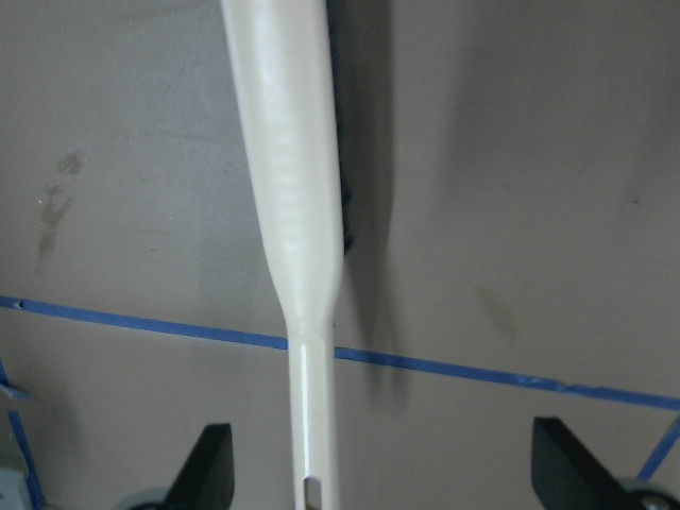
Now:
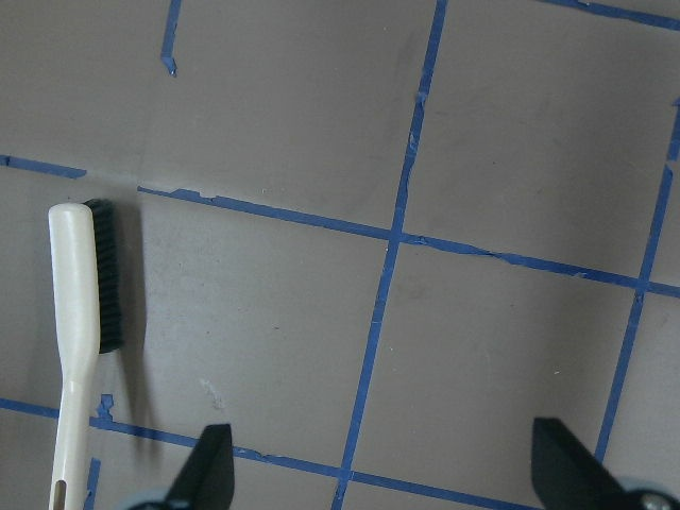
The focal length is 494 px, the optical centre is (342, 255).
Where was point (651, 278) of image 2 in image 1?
out of view
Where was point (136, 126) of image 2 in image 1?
out of view
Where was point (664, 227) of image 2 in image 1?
out of view
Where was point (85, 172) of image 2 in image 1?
out of view
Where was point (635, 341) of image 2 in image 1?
out of view
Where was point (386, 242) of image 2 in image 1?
out of view
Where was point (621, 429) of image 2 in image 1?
out of view
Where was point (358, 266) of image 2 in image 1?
out of view
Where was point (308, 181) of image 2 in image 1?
out of view
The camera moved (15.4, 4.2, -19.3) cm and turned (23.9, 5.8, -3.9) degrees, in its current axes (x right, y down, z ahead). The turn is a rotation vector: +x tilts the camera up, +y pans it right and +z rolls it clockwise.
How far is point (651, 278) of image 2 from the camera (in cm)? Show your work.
Same point in image 1: out of view, so can't triangulate
Depth by eye ≈ 46.4 cm
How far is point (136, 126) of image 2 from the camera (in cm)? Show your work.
Same point in image 1: out of view, so can't triangulate
Depth by eye ≈ 46.9 cm
